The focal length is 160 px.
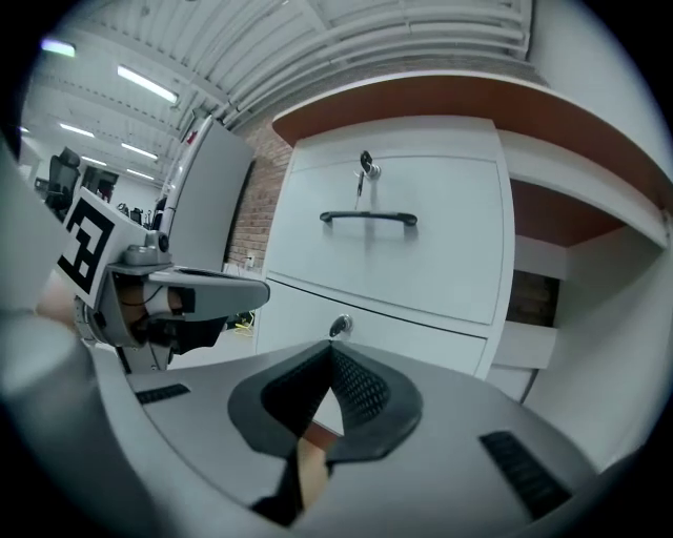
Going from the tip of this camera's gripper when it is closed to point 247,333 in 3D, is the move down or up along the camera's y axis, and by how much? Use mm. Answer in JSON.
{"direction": "down", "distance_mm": 364}

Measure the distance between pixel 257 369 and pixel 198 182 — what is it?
150.9cm

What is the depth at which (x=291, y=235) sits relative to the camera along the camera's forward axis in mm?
230

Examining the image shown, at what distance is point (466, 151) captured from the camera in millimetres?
128

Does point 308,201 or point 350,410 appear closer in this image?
point 350,410

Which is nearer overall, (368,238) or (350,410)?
(350,410)

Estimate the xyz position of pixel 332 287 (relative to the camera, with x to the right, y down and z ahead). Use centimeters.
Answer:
(-0.2, 2.7, 18.9)

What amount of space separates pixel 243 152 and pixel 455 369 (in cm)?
184.1

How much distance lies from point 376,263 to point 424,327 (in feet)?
0.269

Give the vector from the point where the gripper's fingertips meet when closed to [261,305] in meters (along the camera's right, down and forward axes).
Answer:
(-0.063, -0.014, 0.037)

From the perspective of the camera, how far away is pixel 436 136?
0.476 feet

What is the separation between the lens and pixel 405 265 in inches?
6.05

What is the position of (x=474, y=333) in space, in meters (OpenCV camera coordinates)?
(0.133, 0.065, 0.114)

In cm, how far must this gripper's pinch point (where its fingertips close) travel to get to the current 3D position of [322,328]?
8.9

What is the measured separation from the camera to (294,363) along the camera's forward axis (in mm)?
71

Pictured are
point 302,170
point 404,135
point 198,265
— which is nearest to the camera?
point 404,135

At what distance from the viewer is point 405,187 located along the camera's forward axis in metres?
0.161

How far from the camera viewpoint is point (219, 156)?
39.45 inches

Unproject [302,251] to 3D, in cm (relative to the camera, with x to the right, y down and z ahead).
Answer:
(-4.4, -1.8, 21.7)

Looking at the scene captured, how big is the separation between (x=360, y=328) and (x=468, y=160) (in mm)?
229

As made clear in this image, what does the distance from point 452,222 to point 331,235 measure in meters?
0.137

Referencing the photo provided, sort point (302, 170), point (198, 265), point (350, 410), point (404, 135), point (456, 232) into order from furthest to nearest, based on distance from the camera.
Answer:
point (198, 265)
point (302, 170)
point (404, 135)
point (456, 232)
point (350, 410)

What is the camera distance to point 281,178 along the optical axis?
1109 millimetres

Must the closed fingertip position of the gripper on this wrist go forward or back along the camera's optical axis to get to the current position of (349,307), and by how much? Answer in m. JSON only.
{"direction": "forward", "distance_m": 0.071}

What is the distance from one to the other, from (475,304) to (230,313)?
0.726 ft

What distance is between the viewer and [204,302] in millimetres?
101

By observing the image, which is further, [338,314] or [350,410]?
[338,314]
